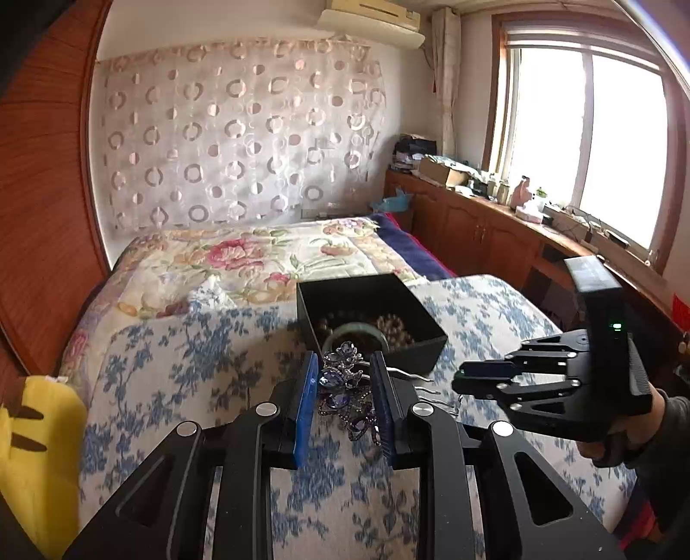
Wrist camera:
I want to know how far the spot at pixel (x=355, y=112) is from the camera.
=> around 176.2 cm
I want to know how far the spot at pixel (x=355, y=112) is from the spot at pixel (x=531, y=438).
=> around 223.6 cm
Roughly how far is the spot at pixel (x=233, y=350) from the spot at pixel (x=540, y=257) in the actual scene?
=> around 139.6 cm
